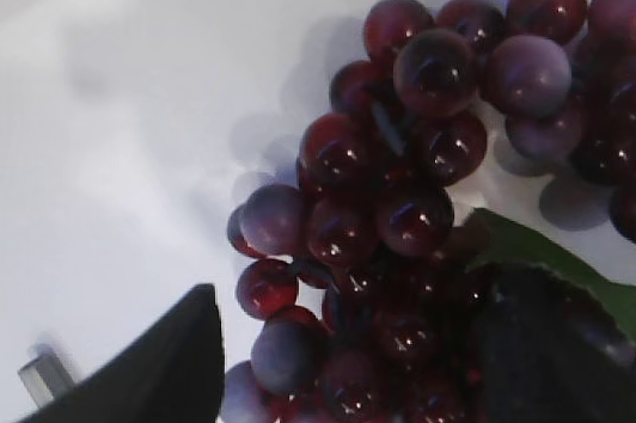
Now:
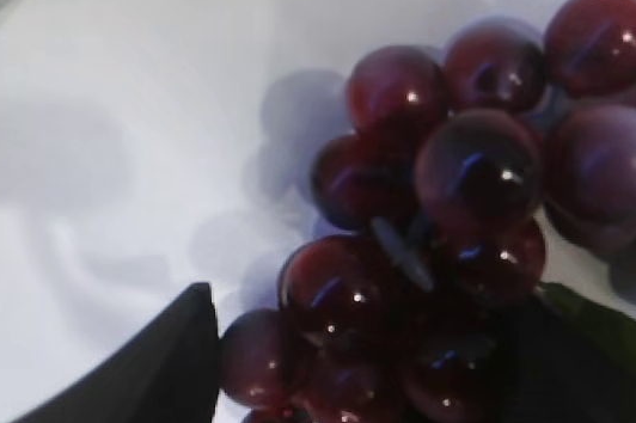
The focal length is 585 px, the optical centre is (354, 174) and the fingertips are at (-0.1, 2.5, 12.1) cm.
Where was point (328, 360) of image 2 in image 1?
[323, 209]
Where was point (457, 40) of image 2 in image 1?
[448, 2]
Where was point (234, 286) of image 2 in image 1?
[264, 168]
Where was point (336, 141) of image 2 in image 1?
[353, 64]
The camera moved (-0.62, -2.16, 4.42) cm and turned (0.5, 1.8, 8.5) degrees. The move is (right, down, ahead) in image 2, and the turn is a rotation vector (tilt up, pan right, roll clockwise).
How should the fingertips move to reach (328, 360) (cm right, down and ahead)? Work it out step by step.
In image 1: (323, 209)
Lens distortion: small
With the camera's turn undone = (323, 209) rotated by (-0.5, -1.8, -8.5) degrees = (310, 220)
Shift in y = 220 - 360 = -140 px
Pixels from centre = 220 - 174 = 46 px
Depth = (focal length · move down - pixels from centre · move ahead) / shift = (585 · (-2.16) - 46 · 4.42) / (-140) = (-1263.6 - 203.32) / (-140) = -1466.92 / (-140) = 10.5 cm
Right of the camera = (x - centre x) · depth / focal length = (328 - 354) · 10.5 / 585 = -0.5 cm
Down from the camera = (y - centre y) · depth / focal length = (360 - 174) · 10.5 / 585 = 3.3 cm
From the fingertips = (right, down, depth) - fingertips = (-0.5, 3.3, 10.5) - (-0.1, 2.5, 12.1) = (-0.4, 0.8, -1.6) cm
Would the fingertips close on that exact spot? yes
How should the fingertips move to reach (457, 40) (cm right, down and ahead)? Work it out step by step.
In image 1: (448, 2)
Lens distortion: small
With the camera's turn undone = (448, 2) rotated by (-0.5, -1.8, -8.5) degrees = (403, -2)
Shift in x = 403 - 457 = -54 px
Pixels from centre = 403 - 354 = 49 px
Depth = (focal length · move right - pixels from centre · move ahead) / shift = (585 · (-0.62) - 49 · 4.42) / (-54) = (-362.7 - 216.58) / (-54) = -579.28 / (-54) = 10.7 cm
Right of the camera = (x - centre x) · depth / focal length = (457 - 354) · 10.7 / 585 = 1.9 cm
Down from the camera = (y - centre y) · depth / focal length = (40 - 174) · 10.7 / 585 = -2.5 cm
From the fingertips = (right, down, depth) - fingertips = (1.9, -2.5, 10.7) - (-0.1, 2.5, 12.1) = (2.0, -5.0, -1.4) cm
Would the fingertips close on that exact spot? no
